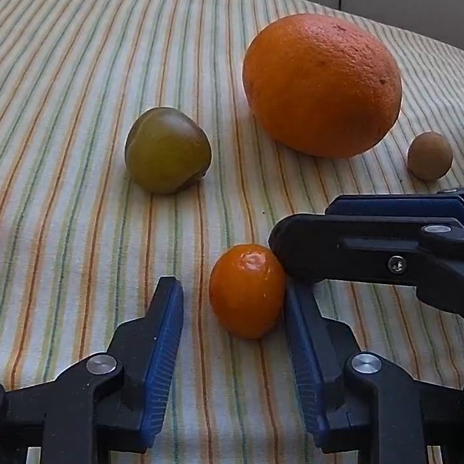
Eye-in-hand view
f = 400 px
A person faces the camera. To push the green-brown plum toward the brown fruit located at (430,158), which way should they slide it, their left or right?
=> left
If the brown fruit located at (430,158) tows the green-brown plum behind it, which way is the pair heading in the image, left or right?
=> right
